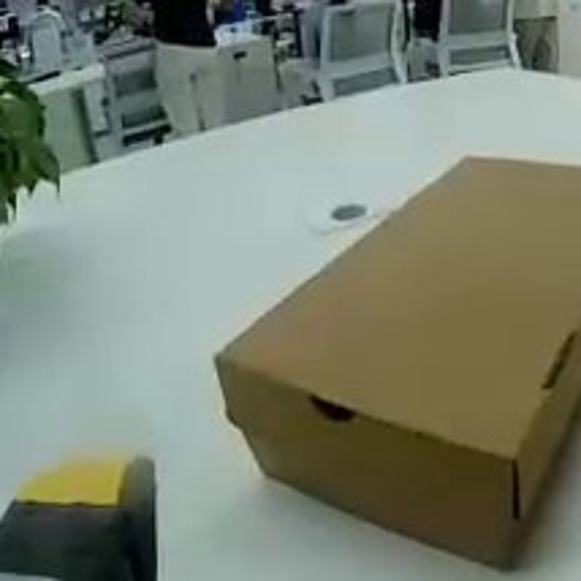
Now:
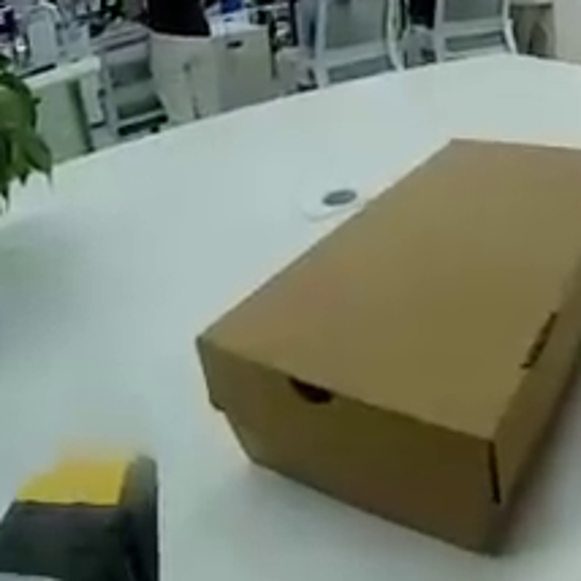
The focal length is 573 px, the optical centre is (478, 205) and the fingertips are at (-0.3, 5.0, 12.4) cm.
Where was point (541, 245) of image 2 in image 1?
[557, 265]
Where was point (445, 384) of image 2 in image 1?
[465, 403]
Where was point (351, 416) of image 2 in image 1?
[371, 434]
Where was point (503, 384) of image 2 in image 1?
[524, 404]
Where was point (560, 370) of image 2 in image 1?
[576, 389]
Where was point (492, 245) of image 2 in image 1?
[510, 263]
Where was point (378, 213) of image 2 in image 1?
[393, 230]
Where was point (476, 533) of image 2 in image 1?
[494, 549]
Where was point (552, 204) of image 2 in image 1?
[565, 224]
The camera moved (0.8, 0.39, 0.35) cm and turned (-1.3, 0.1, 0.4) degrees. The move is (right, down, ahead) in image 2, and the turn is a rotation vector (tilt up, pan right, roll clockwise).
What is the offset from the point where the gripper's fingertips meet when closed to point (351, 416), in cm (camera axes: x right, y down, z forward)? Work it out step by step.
In image 1: (371, 434)
Lens distortion: too large to triangulate
Estimated depth: about 21.7 cm
Right of the camera: about -5.1 cm
Down from the camera: about 8.5 cm
Offset = (right, down, depth) - fingertips = (-5.1, 8.5, 21.7) - (-0.3, 5.0, 12.4) = (-4.8, 3.5, 9.3) cm
Would the fingertips close on that exact spot? no
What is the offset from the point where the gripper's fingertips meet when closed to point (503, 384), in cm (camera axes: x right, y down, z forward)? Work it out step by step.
In image 1: (524, 404)
Lens distortion: small
Corrected for the turn = (524, 404) rotated by (1.3, -0.1, -0.4) degrees = (524, 389)
Parallax in x = 524 - 503 = 21 px
Pixels from centre = 524 - 478 = 46 px
Depth = (focal length * move right - pixels from centre * move ahead) / parallax = (573 * 0.8 - 46 * 0.35) / 21 = (458.4 - 16.1) / 21 = 442.3 / 21 = 21.1 cm
Right of the camera: about 1.0 cm
Down from the camera: about 6.8 cm
Offset = (right, down, depth) - fingertips = (1.0, 6.8, 21.1) - (-0.3, 5.0, 12.4) = (1.3, 1.8, 8.7) cm
Would the fingertips close on that exact spot? no
